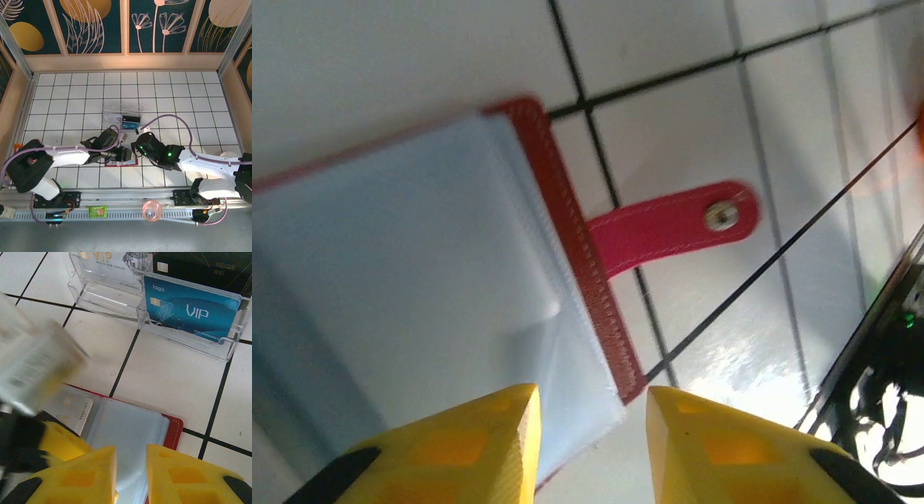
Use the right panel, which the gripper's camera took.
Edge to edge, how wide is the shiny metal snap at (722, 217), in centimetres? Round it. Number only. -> 1
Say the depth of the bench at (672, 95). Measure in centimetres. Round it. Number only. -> 16
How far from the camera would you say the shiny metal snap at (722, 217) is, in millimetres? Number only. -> 135
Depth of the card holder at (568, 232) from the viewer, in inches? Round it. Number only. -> 5
